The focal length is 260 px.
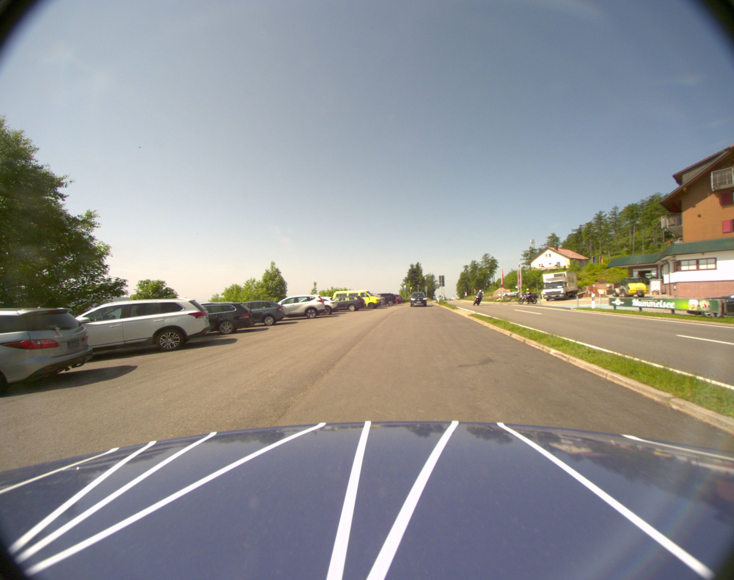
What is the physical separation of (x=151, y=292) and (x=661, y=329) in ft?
100

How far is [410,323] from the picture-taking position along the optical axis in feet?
44.6

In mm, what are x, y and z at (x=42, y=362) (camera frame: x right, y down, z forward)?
(-6170, 1307, 4882)

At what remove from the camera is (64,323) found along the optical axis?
568 centimetres

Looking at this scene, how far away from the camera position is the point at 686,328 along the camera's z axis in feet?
32.0

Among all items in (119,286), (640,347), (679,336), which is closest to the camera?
(640,347)

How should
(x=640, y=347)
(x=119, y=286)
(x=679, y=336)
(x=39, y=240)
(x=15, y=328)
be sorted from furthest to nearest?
1. (x=119, y=286)
2. (x=39, y=240)
3. (x=679, y=336)
4. (x=640, y=347)
5. (x=15, y=328)

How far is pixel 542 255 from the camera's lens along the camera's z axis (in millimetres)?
77420

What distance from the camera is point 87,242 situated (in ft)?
38.2

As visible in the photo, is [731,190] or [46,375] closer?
[46,375]

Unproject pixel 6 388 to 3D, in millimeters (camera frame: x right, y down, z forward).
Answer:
(-6329, 1679, 4513)

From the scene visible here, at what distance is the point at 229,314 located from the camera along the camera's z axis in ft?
37.9

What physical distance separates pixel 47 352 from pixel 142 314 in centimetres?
286

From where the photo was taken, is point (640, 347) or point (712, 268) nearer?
point (640, 347)

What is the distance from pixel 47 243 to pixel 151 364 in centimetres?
819

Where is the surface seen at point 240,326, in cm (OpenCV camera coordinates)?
(-577, 151, 1166)

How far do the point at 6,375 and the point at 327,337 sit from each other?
7241mm

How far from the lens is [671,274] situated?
30.1m

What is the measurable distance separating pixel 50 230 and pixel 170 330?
7.41 metres

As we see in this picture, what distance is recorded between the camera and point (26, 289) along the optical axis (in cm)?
1025

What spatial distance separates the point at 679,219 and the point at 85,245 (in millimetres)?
51786

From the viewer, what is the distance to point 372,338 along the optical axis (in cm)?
930

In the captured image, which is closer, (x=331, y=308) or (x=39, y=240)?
(x=39, y=240)
